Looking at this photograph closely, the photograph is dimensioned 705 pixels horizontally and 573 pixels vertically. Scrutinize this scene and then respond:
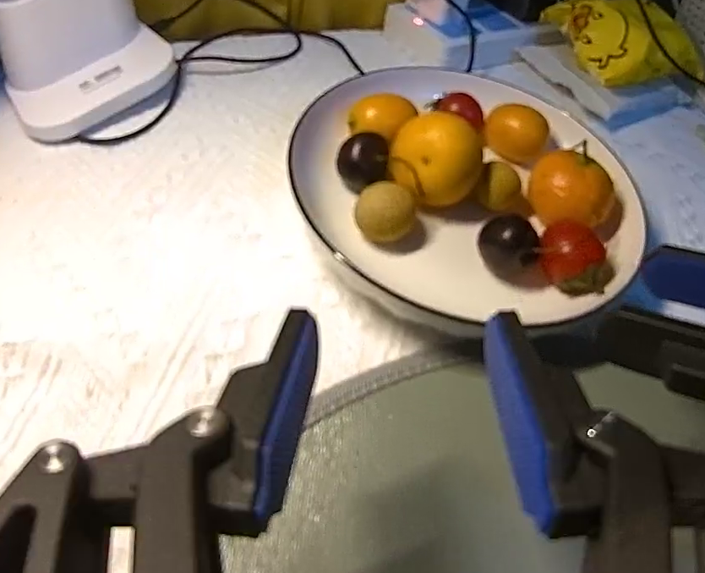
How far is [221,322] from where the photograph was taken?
20.1 cm

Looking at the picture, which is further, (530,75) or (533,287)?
(530,75)

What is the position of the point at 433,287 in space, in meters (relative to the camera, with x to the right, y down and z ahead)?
(0.034, 0.001, 0.217)

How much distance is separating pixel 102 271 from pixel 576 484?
0.197 metres

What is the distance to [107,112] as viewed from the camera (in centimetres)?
25.4

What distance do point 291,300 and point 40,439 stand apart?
11.6cm

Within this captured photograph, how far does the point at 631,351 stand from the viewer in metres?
0.127

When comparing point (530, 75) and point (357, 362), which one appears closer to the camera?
point (357, 362)

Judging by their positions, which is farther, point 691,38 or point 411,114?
point 691,38

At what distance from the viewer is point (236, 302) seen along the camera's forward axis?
0.207m

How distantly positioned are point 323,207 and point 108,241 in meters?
0.100

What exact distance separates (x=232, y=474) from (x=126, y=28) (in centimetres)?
29.6

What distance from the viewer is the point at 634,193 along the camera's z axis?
0.235 meters

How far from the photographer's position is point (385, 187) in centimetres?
21.7

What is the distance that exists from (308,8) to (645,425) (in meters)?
0.345

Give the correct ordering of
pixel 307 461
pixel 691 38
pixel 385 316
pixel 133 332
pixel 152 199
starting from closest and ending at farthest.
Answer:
pixel 307 461, pixel 133 332, pixel 385 316, pixel 152 199, pixel 691 38

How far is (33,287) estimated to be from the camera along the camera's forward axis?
0.193 m

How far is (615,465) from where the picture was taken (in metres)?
0.070

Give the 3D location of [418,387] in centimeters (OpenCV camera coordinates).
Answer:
(2.4, 3.8, 19.2)

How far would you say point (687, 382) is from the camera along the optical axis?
10.8 cm

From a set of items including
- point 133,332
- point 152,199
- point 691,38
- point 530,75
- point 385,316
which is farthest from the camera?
point 691,38

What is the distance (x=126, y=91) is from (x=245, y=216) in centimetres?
10.8

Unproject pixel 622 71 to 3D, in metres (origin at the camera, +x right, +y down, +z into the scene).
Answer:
(0.190, -0.146, 0.305)
